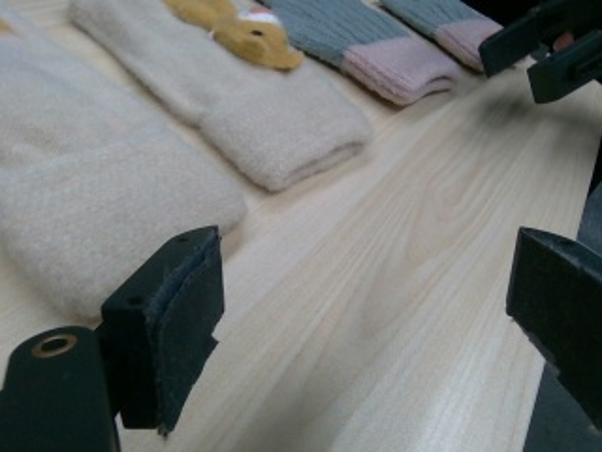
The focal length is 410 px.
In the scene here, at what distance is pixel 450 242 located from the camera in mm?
193

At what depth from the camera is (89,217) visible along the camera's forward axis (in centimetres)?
13.3

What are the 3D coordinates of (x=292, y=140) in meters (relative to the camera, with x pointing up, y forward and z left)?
(0.039, 0.185, 0.004)

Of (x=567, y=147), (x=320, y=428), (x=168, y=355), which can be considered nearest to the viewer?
(x=168, y=355)

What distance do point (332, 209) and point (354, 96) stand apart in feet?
0.322

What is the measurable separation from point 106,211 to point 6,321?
0.042m

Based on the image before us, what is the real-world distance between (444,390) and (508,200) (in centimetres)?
12.8

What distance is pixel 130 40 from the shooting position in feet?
0.730

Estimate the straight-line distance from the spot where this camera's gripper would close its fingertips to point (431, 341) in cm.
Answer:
6.7

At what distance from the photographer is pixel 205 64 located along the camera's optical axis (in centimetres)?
21.2

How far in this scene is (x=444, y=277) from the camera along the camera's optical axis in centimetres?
17.8

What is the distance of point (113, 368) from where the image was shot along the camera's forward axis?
65 mm

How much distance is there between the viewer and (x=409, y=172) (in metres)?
0.218

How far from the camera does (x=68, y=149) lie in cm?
14.9

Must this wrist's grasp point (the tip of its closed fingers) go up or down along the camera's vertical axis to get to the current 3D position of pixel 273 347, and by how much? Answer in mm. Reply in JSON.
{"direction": "down", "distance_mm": 34}

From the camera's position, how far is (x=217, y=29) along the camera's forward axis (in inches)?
8.64

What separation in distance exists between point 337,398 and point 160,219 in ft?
0.276

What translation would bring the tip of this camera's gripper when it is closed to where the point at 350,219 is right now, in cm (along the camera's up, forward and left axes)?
(1.1, 7.4, -0.5)

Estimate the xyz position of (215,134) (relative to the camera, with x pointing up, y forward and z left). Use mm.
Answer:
(41, 188, 38)

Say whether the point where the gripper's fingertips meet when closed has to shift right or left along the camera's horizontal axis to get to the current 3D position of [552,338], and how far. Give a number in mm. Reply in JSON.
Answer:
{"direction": "right", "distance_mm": 34}

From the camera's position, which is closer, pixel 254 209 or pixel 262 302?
pixel 262 302

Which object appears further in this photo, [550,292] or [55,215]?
[55,215]

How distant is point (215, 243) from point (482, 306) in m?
0.130

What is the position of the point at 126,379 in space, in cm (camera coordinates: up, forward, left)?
(-2.5, 6.7, 2.8)

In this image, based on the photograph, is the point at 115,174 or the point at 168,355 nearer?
the point at 168,355

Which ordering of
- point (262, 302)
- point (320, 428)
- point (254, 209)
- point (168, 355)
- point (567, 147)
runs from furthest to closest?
point (567, 147)
point (254, 209)
point (262, 302)
point (320, 428)
point (168, 355)

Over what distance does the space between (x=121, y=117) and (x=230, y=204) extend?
0.062 m
